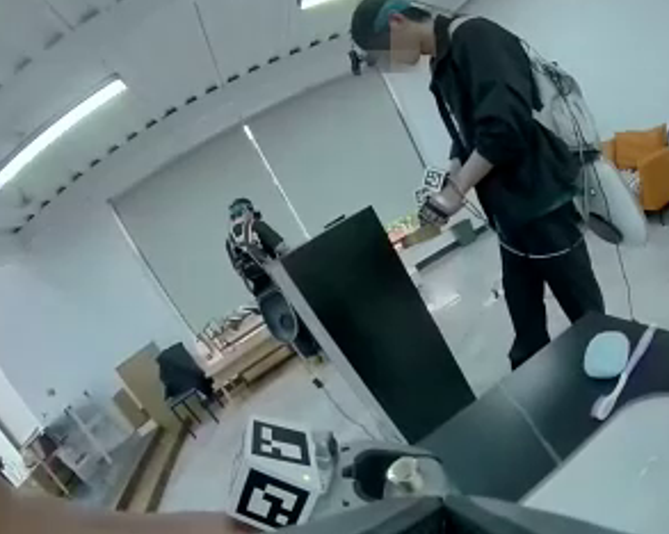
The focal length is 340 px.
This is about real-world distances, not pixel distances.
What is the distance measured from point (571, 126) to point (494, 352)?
1291mm

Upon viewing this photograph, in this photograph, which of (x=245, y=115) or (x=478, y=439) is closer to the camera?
(x=478, y=439)

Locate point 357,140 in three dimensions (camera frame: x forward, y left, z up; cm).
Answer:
(415.3, -22.5, 151.2)

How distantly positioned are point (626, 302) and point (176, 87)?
13.188ft

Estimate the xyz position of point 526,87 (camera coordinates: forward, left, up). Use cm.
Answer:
(81.3, -48.4, 51.5)

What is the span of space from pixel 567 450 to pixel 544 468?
0.109 feet

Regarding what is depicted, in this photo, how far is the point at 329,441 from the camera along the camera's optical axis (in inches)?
11.94

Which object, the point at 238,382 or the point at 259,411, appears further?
the point at 238,382

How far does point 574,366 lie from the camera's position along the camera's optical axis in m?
0.377

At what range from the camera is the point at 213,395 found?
3.429 metres

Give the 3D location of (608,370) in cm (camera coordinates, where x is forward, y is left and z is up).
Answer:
(31.4, -32.4, -11.9)

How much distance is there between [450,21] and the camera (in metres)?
0.939

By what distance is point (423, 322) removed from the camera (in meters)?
1.178

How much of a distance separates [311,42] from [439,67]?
3339 mm

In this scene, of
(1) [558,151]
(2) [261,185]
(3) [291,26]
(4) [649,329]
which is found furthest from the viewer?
(2) [261,185]

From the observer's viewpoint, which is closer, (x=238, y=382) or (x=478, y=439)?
(x=478, y=439)

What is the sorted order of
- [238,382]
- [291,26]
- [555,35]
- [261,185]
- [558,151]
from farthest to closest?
[261,185], [238,382], [291,26], [555,35], [558,151]

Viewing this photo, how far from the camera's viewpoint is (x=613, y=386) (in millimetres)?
304

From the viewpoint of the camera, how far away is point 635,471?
0.207m

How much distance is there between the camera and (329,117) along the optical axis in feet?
13.429

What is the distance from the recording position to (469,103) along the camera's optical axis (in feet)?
3.072

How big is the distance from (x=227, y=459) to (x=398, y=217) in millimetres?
3199

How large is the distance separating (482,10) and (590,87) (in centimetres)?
154.7
